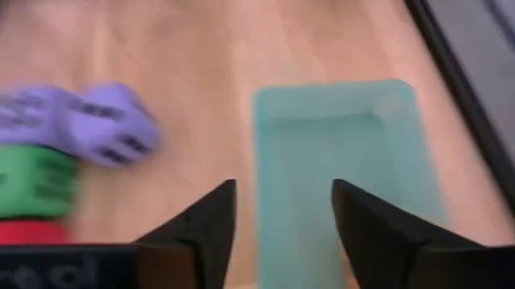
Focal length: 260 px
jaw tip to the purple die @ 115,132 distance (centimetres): 25.1
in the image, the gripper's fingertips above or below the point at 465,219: above
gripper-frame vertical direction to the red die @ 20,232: down
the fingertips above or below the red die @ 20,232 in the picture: above
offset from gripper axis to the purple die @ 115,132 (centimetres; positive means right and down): (-17.2, 3.2)
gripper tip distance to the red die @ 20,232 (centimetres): 31.7
